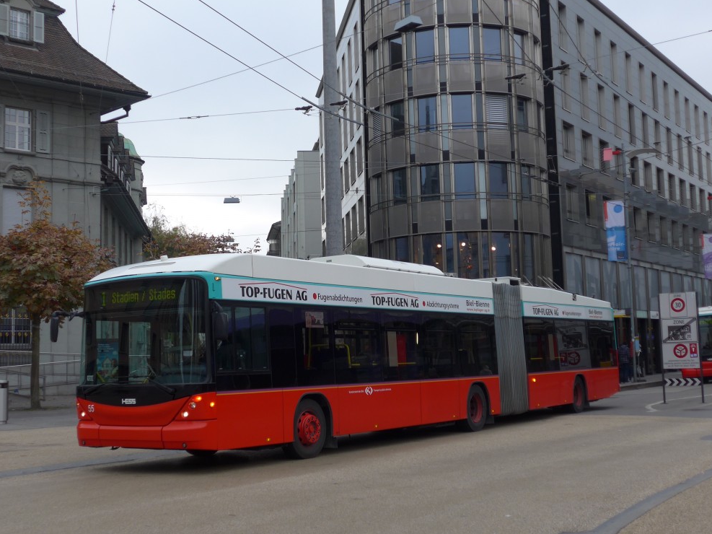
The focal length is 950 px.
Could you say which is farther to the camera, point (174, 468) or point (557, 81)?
point (557, 81)

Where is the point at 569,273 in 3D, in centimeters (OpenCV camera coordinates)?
(1018, 29, 4588)

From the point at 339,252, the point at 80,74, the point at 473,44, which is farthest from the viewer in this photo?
the point at 473,44

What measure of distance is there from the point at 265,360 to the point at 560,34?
39159 millimetres

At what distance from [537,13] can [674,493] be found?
1500 inches

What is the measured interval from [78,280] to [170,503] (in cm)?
1604

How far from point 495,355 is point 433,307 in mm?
2523

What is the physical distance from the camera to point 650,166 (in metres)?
59.6

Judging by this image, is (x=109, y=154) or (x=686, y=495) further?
(x=109, y=154)

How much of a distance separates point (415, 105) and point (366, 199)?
579 cm

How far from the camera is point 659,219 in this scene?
60288mm

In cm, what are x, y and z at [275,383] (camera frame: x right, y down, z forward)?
(-112, 161, 1322)

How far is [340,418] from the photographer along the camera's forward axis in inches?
571

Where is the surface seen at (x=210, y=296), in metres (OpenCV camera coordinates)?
(-1.88, 0.39, 12.30)

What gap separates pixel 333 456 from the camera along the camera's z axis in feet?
46.7

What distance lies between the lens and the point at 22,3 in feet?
105

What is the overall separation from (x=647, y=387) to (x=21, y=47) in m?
26.6

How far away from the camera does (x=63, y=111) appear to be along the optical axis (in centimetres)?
3225

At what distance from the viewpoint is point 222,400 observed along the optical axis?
1222 cm

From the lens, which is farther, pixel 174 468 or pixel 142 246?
pixel 142 246

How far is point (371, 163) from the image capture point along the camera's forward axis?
44.9 meters

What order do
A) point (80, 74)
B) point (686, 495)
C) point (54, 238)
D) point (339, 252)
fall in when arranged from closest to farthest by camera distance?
1. point (686, 495)
2. point (339, 252)
3. point (54, 238)
4. point (80, 74)

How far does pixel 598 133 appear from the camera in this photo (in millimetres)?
51435
